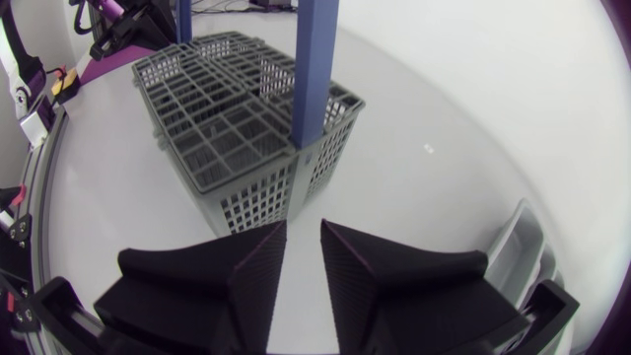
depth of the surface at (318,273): 20.1 centimeters
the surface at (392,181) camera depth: 28.9 centimeters
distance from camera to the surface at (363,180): 28.3 centimeters
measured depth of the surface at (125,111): 29.9 centimeters
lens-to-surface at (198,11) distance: 77.0 centimeters
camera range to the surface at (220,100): 15.9 centimeters
